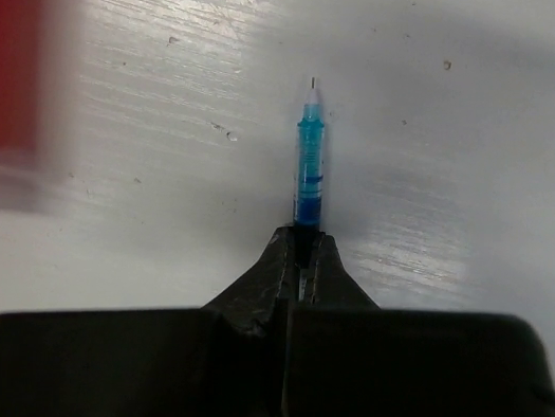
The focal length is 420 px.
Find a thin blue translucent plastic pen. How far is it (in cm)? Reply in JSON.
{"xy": [311, 165], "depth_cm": 13.7}
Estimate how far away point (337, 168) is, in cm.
14.3
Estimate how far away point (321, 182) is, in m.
0.143
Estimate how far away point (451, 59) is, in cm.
13.4
